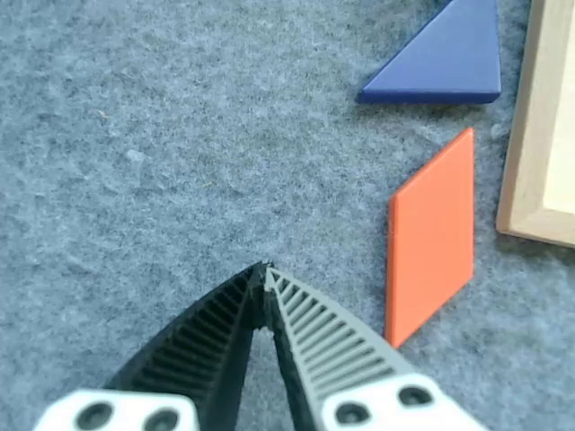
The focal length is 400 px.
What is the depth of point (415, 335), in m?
0.132
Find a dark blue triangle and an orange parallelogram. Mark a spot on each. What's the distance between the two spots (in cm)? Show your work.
Dark blue triangle: pixel (449, 58), depth: about 13.1 cm
Orange parallelogram: pixel (430, 237), depth: about 12.7 cm
Difference across the image: about 5.8 cm
Depth difference = 13.1 - 12.7 = 0.4 cm
Distance = sqrt(difference across the image^2 + depth difference^2) = sqrt(5.8^2 + 0.4^2) = 5.8 cm
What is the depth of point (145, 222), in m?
0.135
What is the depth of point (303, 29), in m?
0.141
